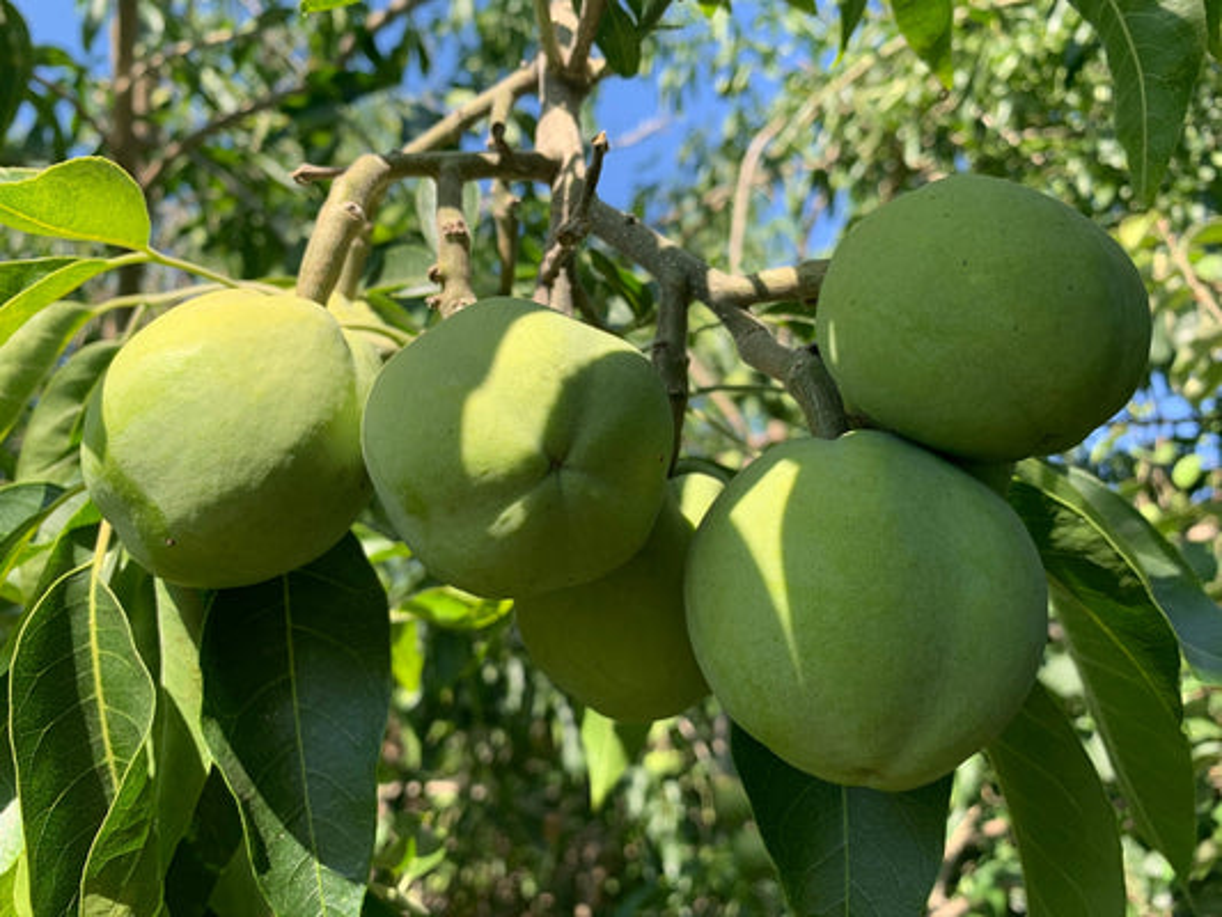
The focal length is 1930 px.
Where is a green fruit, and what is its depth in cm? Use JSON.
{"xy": [865, 610], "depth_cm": 40.4}
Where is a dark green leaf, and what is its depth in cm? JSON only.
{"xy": [1122, 668], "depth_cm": 51.2}
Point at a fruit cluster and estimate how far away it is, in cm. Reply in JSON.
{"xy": [633, 553], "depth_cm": 45.5}
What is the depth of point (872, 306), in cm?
44.2
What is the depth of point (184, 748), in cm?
50.6
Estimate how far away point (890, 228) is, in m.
0.45
